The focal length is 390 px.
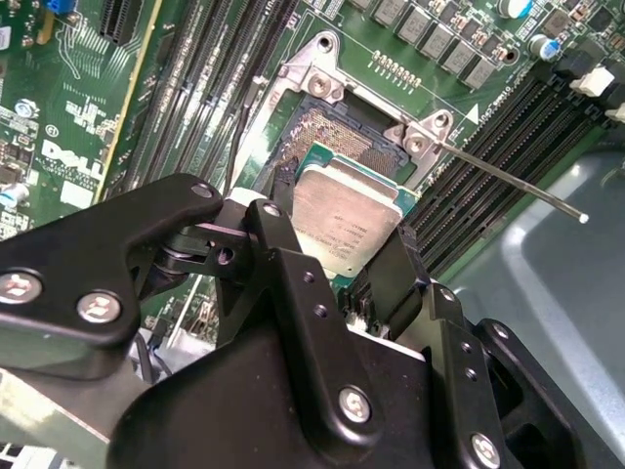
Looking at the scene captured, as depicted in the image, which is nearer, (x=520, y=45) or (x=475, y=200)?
(x=520, y=45)

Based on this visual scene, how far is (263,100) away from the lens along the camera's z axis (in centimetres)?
15.3

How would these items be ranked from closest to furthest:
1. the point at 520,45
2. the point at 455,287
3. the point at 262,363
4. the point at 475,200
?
1. the point at 262,363
2. the point at 520,45
3. the point at 475,200
4. the point at 455,287

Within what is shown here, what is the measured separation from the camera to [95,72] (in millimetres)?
149

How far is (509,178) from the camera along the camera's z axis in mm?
118

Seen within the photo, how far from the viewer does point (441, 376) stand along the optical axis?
84 millimetres

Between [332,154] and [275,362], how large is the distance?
0.290ft

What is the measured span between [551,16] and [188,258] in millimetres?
148

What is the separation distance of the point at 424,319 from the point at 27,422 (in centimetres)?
9.3

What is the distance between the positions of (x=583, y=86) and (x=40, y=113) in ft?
0.683

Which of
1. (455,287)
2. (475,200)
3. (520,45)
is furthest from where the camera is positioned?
(455,287)

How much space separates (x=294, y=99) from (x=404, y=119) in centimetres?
4.4

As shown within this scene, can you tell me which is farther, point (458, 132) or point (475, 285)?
point (475, 285)

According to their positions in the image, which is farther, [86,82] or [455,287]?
[455,287]

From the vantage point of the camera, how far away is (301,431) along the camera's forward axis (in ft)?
0.204

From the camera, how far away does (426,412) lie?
0.258 ft

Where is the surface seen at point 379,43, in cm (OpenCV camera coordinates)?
(2.5, -6.9, 14.2)

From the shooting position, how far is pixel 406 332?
118mm

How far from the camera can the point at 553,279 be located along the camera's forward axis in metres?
0.160

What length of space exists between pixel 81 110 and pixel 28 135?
2.8 cm

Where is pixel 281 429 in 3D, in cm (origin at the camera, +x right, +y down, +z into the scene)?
(-0.5, 3.1, 6.1)

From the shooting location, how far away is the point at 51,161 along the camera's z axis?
17.0 cm

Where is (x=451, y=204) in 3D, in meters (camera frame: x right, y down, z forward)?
(0.063, -0.012, 0.174)
